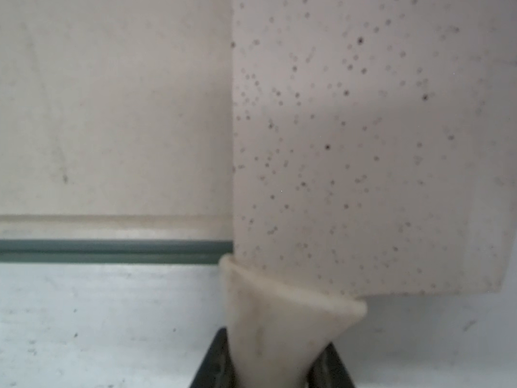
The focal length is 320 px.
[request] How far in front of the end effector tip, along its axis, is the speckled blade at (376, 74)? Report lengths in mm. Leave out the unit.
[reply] 11
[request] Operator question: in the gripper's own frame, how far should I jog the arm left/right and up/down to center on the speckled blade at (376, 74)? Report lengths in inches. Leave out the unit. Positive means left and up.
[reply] -1.0, 2.8
